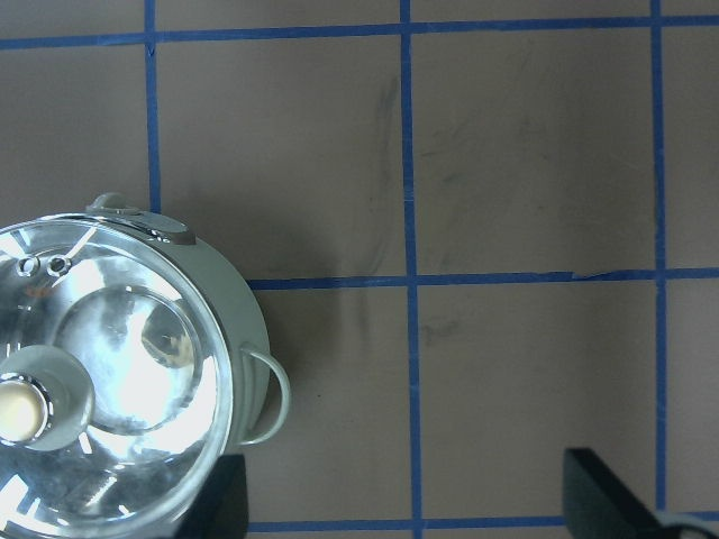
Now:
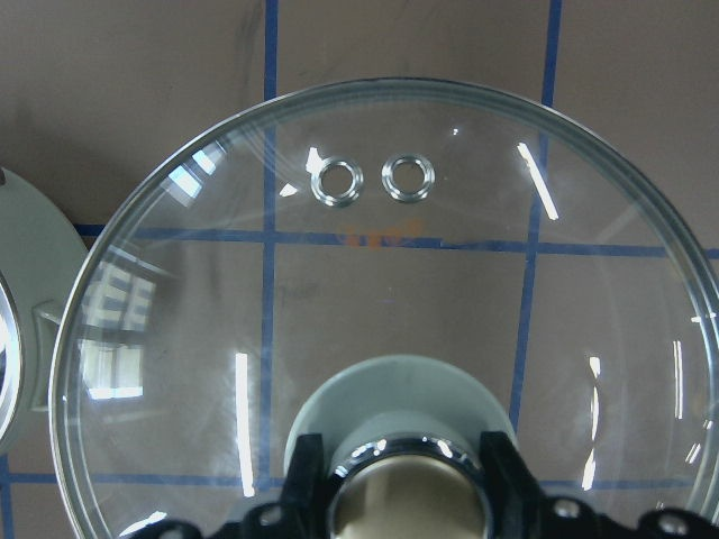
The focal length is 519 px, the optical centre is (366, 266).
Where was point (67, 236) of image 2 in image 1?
[244, 290]
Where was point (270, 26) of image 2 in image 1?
[405, 97]
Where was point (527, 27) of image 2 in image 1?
[632, 77]
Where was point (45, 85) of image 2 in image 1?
[215, 163]
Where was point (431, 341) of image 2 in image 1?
[573, 371]
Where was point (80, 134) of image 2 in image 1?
[244, 201]
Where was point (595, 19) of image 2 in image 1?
[694, 65]
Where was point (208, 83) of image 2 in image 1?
[354, 149]
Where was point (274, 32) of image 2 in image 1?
[409, 101]
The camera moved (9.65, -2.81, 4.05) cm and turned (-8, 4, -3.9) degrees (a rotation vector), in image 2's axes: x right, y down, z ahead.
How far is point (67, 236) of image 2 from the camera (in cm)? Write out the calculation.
Match in image 1: (244, 290)
Lens distortion: small
Without the rotation = (244, 290) rotated by (8, -4, 3.9) degrees = (206, 207)
Disparity in x = 206 - 67 = 139 px
Pixels from centre = 206 - 366 = -160 px
Depth = (focal length * move right - pixels from centre * move ahead) / disparity = (519 * 9.65 - (-160) * 4.05) / 139 = (5008.35 - (-648)) / 139 = 5656.35 / 139 = 40.7 cm
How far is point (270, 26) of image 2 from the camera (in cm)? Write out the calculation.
Match in image 1: (405, 97)
Lens distortion: small
Without the rotation = (405, 97) rotated by (8, -4, 3.9) degrees = (384, 15)
Disparity in x = 384 - 270 = 114 px
Pixels from centre = 384 - 366 = 18 px
Depth = (focal length * move right - pixels from centre * move ahead) / disparity = (519 * 9.65 - 18 * 4.05) / 114 = (5008.35 - 72.9) / 114 = 4935.45 / 114 = 43.3 cm
